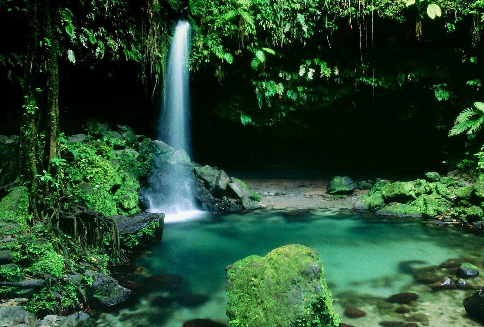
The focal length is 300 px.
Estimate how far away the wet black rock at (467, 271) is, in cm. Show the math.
Edge pixels: (456, 272), (479, 270)
Actual size ≈ 37.6 cm
Apparent size = √((479 - 456)² + (272 - 270)²) = 23 px
Distance = focal length · actual size / apparent size = 300 · 37.6 / 23 = 490.4 cm
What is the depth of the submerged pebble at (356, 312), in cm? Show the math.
Edge pixels: (343, 312), (365, 312)
Actual size ≈ 29.0 cm
Apparent size = 365 - 343 = 22 px
Distance = focal length · actual size / apparent size = 300 · 29.0 / 22 = 395.5 cm
